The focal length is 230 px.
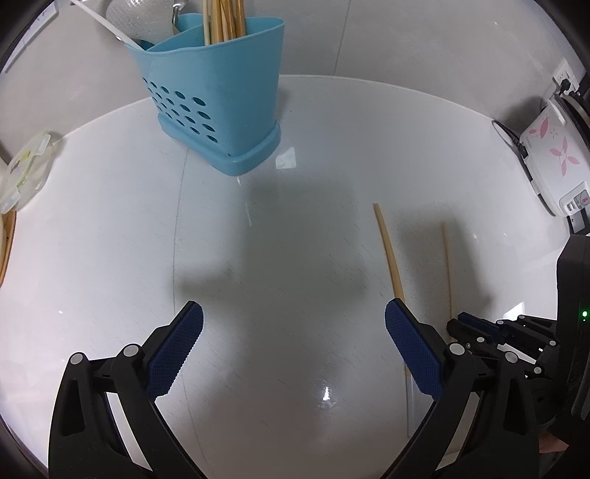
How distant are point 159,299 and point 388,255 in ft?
0.681

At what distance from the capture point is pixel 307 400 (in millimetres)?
151

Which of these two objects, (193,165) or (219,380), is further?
(193,165)

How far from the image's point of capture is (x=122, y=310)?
161 millimetres

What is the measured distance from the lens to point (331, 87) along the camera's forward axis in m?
0.272

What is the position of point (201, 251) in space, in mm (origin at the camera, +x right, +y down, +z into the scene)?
(-78, 8, 186)

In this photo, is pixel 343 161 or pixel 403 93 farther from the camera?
pixel 403 93

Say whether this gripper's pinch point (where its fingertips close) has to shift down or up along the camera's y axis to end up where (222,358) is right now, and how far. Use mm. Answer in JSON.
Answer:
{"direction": "down", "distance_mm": 58}

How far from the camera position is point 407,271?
7.52 inches

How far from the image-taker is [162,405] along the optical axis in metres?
0.137

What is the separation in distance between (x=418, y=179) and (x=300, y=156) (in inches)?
5.45

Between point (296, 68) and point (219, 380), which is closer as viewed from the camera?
point (219, 380)

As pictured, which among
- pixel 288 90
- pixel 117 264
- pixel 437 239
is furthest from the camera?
pixel 288 90

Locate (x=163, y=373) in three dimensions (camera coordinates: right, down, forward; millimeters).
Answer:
(-49, 50, 65)

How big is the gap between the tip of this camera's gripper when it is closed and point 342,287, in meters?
0.068

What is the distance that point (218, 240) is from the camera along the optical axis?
19.0 cm

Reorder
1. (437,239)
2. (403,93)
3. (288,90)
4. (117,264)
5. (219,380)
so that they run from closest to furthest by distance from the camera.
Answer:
1. (219,380)
2. (117,264)
3. (437,239)
4. (288,90)
5. (403,93)

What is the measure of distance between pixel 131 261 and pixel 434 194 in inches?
12.97

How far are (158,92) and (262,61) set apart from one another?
0.376 feet

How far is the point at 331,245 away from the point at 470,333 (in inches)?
5.99

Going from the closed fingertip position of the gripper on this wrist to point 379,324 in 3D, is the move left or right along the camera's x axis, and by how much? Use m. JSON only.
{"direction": "right", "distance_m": 0.075}

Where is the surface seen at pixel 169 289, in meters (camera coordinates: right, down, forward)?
(-0.106, 0.040, 0.173)

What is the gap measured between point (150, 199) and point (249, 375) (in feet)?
0.628

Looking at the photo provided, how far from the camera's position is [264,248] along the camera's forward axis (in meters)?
0.190

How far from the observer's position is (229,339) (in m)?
0.164

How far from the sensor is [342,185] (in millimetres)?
215

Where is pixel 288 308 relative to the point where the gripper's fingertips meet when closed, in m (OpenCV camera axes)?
(-0.003, 0.018, 0.045)
